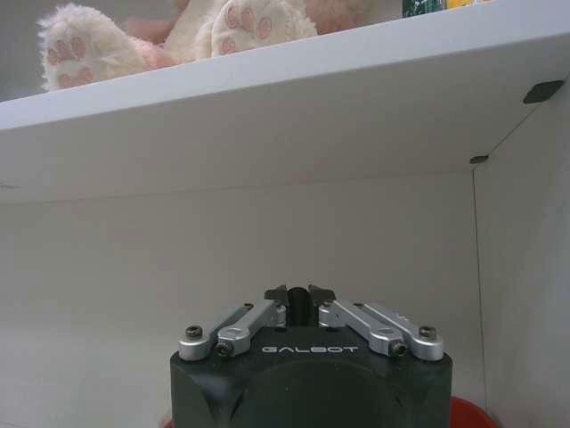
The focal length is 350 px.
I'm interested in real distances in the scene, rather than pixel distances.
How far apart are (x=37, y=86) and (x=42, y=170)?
0.281 m

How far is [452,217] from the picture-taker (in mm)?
351

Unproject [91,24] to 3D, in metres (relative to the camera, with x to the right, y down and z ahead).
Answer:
(-0.110, -0.112, 0.201)

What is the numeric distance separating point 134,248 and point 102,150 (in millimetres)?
243

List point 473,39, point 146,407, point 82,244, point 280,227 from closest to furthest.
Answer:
point 473,39, point 280,227, point 146,407, point 82,244

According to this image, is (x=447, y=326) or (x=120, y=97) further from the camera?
(x=447, y=326)

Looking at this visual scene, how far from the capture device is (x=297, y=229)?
39.9 cm

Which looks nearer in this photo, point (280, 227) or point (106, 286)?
point (280, 227)

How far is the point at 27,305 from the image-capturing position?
0.515 m

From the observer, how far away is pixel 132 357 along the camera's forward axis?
17.88 inches

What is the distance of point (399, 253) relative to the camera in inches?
14.35

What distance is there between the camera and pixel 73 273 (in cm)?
49.3

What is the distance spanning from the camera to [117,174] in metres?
0.334

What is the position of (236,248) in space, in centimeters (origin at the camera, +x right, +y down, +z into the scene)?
(-5.4, 3.8, 42.2)

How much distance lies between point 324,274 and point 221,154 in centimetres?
18.8

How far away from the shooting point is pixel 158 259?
45.3 centimetres

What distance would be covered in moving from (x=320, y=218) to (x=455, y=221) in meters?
0.138

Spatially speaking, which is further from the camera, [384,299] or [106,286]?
[106,286]

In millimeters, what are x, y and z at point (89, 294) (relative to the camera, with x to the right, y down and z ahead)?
(-266, 108, 482)

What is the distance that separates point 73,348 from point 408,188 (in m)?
0.490

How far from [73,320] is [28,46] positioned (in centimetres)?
40.7

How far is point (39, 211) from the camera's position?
1.695 ft

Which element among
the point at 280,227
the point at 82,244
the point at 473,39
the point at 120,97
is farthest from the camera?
the point at 82,244
